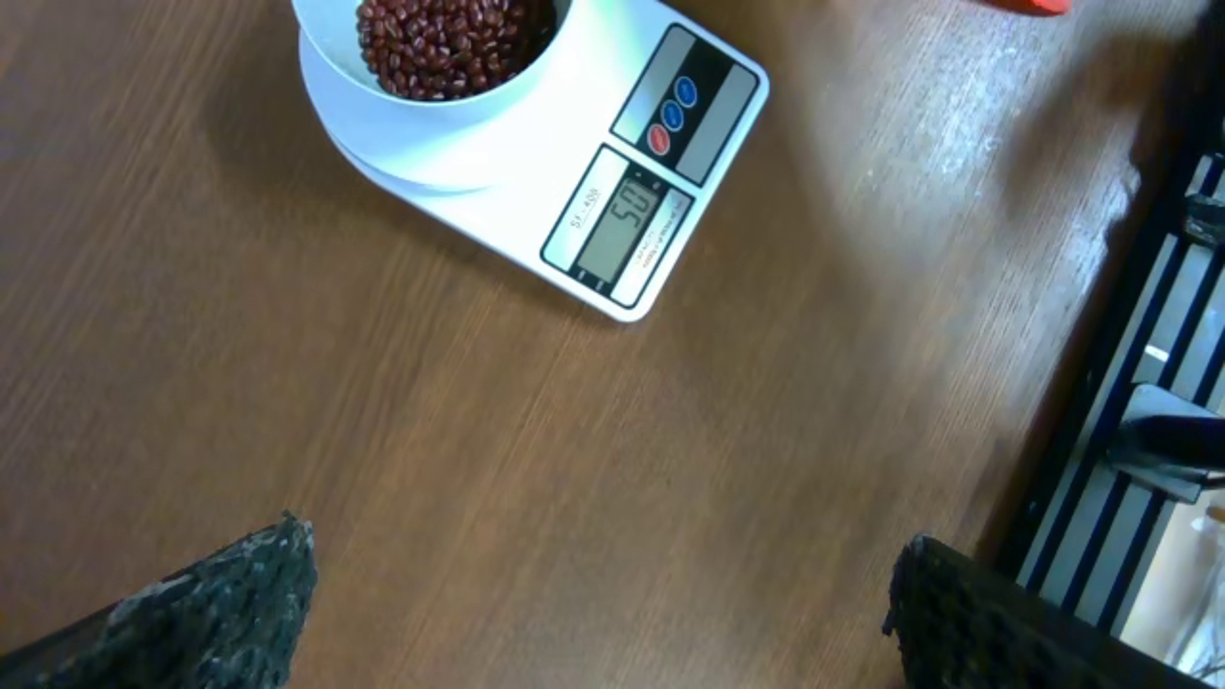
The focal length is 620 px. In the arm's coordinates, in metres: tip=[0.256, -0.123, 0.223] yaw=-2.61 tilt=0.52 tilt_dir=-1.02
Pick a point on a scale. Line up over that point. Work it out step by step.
Scale: pixel (577, 180)
Going straight down, the gripper lands at: (616, 438)
Gap right in the picture ≈ -0.022 m
Gap up in the picture ≈ 0.131 m
Picture right, in the arm's axes = (cos(yaw), sin(yaw)) = (cos(-2.61), sin(-2.61)) = (-0.862, -0.507)
Picture up, in the arm's axes = (-sin(yaw), cos(yaw)) = (0.507, -0.862)
Move = gap right · picture right + gap up · picture up = -0.022 · (-0.862, -0.507) + 0.131 · (0.507, -0.862) = (0.085, -0.102) m
Target = tip + move = (0.256, -0.123) + (0.085, -0.102) = (0.341, -0.225) m
Length of the move = √(0.085² + (-0.102)²) = 0.133 m
Already lined up (within 0.02 m)? 0.133 ≥ 0.02, so no
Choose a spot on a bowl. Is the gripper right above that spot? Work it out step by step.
Bowl: pixel (337, 41)
Going straight down, the gripper lands at: (616, 438)
Gap right in the picture ≈ -0.125 m
Gap up in the picture ≈ 0.179 m
Picture right, in the arm's axes = (cos(yaw), sin(yaw)) = (cos(-2.61), sin(-2.61)) = (-0.862, -0.507)
Picture up, in the arm's axes = (-sin(yaw), cos(yaw)) = (0.507, -0.862)
Move = gap right · picture right + gap up · picture up = -0.125 · (-0.862, -0.507) + 0.179 · (0.507, -0.862) = (0.199, -0.091) m
Target = tip + move = (0.256, -0.123) + (0.199, -0.091) = (0.455, -0.214) m
Length of the move = √(0.199² + (-0.091)²) = 0.219 m
Lined up (within 0.02 m)? 0.219 ≥ 0.02, so no
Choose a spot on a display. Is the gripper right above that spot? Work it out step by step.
Display: pixel (632, 207)
Going straight down, the gripper lands at: (616, 438)
Gap right in the picture ≈ 0.007 m
Gap up in the picture ≈ 0.119 m
Picture right, in the arm's axes = (cos(yaw), sin(yaw)) = (cos(-2.61), sin(-2.61)) = (-0.862, -0.507)
Picture up, in the arm's axes = (-sin(yaw), cos(yaw)) = (0.507, -0.862)
Move = gap right · picture right + gap up · picture up = 0.007 · (-0.862, -0.507) + 0.119 · (0.507, -0.862) = (0.054, -0.106) m
Target = tip + move = (0.256, -0.123) + (0.054, -0.106) = (0.310, -0.229) m
Length of the move = √(0.054² + (-0.106)²) = 0.119 m
Lined up (within 0.02 m)? 0.119 ≥ 0.02, so no
